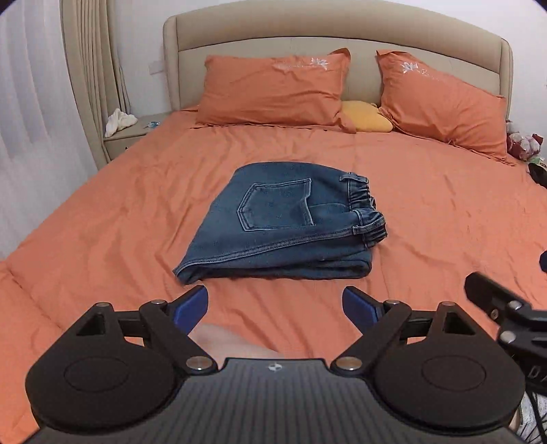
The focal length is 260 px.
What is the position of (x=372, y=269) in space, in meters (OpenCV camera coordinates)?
(0.161, 0.070, 0.389)

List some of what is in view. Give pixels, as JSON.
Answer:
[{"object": "folded jeans", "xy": [284, 225]}]

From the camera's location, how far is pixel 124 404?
1.55 inches

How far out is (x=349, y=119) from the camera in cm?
86.9

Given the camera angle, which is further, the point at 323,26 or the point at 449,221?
the point at 323,26

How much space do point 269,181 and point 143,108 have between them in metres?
1.404

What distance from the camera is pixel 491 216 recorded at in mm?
471

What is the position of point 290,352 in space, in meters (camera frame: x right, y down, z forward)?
(0.021, 0.163, 0.297)

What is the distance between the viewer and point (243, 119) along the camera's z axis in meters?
0.943

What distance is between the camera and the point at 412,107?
2.669 feet

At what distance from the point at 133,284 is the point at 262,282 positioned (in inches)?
8.44

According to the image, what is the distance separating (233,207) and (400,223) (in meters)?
0.336

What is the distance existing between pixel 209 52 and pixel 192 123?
0.425m

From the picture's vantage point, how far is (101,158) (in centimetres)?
119.8

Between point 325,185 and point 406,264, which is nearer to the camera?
point 406,264

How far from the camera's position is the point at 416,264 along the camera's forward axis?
1.278 ft

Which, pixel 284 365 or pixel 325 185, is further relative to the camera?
pixel 325 185

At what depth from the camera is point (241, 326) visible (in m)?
0.328
